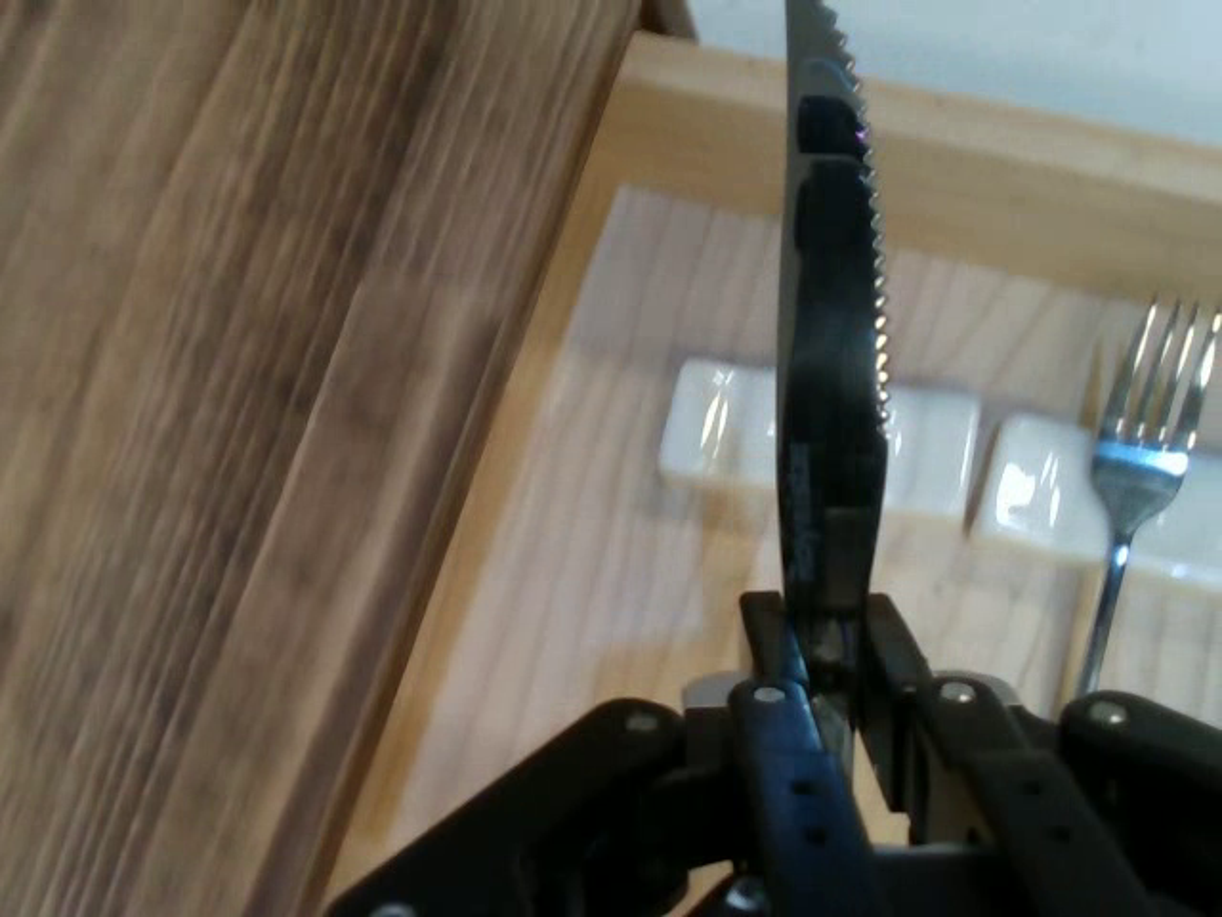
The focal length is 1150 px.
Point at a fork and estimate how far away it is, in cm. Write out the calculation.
Pixel: (1138, 467)
Endpoints: (1076, 682), (1181, 314)
Size in pixels = √((1181 − 1076)² + (682 − 314)²) = 383 px
True size ≈ 12.3 cm
Depth = focal length × true size / size in pixels = 1150 × 12.3 / 383 = 36.9 cm
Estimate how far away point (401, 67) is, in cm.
35.5
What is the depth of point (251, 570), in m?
0.334
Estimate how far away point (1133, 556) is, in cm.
36.1
